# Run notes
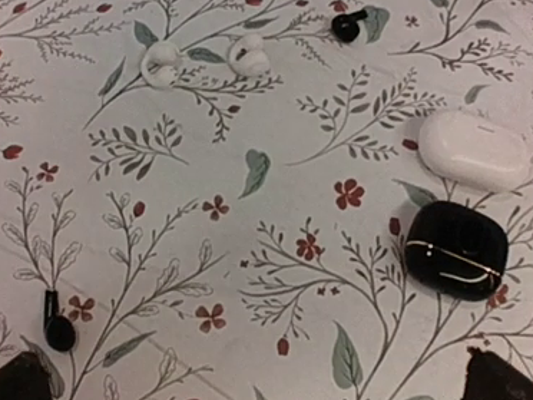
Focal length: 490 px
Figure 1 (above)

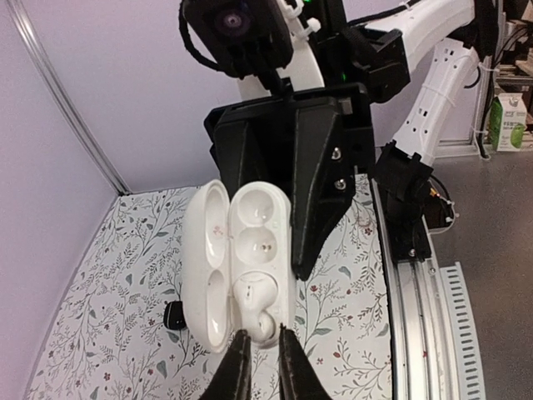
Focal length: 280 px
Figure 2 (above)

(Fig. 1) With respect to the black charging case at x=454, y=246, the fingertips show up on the left side of the frame.
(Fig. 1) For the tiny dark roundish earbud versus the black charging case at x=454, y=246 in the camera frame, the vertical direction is down.
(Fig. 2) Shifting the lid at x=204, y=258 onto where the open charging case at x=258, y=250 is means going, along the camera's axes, 1.9cm to the right, 0.1cm up and 1.1cm forward.
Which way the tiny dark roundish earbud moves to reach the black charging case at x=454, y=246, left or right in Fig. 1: right.
